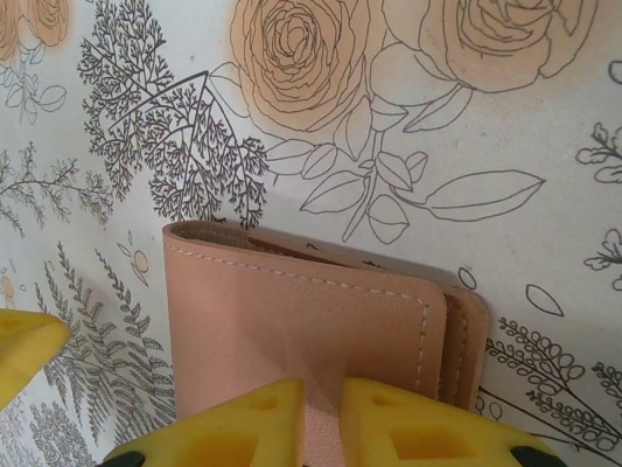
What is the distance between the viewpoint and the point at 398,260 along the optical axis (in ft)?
0.300

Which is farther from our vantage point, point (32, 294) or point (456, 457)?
point (32, 294)

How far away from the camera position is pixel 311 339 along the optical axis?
0.308 feet

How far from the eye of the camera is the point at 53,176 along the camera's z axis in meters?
0.173

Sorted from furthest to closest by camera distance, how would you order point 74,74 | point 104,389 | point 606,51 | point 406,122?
1. point 104,389
2. point 74,74
3. point 406,122
4. point 606,51

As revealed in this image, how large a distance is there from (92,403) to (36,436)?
88mm

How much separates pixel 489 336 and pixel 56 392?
0.706 ft

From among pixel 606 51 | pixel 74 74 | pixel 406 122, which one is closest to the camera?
pixel 606 51

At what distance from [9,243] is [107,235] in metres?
0.090

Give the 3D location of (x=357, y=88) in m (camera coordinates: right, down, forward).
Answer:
(0.009, -0.028, 0.088)

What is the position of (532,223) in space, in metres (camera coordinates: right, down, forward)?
(0.037, -0.002, 0.074)

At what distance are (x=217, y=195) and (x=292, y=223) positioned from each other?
2.5cm

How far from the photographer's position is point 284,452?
63 mm

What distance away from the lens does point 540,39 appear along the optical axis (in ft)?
0.222

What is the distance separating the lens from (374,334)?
0.284ft

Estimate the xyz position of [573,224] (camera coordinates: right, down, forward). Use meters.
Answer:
(0.042, -0.001, 0.071)

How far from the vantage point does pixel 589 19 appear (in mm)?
63

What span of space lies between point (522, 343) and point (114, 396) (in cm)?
16.1

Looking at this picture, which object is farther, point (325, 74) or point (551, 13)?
point (325, 74)

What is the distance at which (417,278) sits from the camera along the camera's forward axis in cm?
8.2

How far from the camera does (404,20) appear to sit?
0.262ft

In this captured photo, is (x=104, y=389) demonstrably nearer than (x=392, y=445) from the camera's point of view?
No
